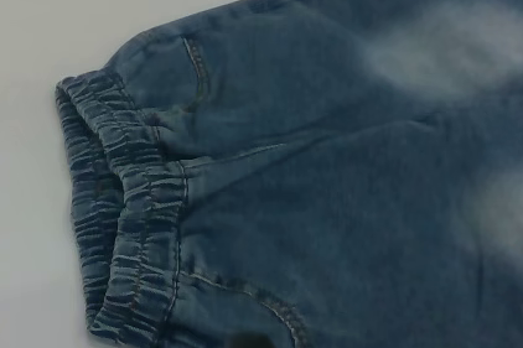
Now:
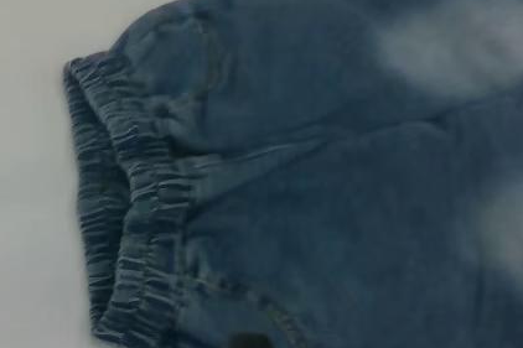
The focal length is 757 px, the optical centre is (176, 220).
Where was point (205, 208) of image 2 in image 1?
[198, 207]
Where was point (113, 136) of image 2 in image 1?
[105, 145]
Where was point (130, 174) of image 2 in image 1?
[123, 176]
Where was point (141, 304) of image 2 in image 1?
[137, 297]
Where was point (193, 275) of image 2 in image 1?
[189, 271]
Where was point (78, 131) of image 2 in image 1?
[71, 144]
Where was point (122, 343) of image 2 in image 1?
[118, 339]
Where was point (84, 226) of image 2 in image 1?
[79, 230]
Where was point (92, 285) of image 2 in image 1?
[87, 286]
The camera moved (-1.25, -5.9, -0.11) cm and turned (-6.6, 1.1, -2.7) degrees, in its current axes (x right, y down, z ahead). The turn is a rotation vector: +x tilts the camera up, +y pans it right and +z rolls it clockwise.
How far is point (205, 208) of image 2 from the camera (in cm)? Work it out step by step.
In image 1: (198, 207)
Lens distortion: small
With the camera's turn undone = (198, 207) rotated by (6.6, -1.1, 2.7) degrees = (186, 120)
Parallax in y = 120 - 208 = -88 px
Pixels from centre = 120 - 220 = -100 px
Depth = (focal length * move down - pixels from centre * move ahead) / parallax = (757 * (-5.9) - (-100) * (-0.11)) / (-88) = (-4466.3 - 11) / (-88) = -4477.3 / (-88) = 50.9 cm
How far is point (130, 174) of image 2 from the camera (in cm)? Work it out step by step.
In image 1: (123, 176)
Lens distortion: small
With the camera's turn undone = (123, 176) rotated by (6.6, -1.1, 2.7) degrees = (112, 85)
Parallax in y = 85 - 174 = -89 px
Pixels from centre = 85 - 220 = -135 px
Depth = (focal length * move down - pixels from centre * move ahead) / parallax = (757 * (-5.9) - (-135) * (-0.11)) / (-89) = (-4466.3 - 14.85) / (-89) = -4481.15 / (-89) = 50.3 cm
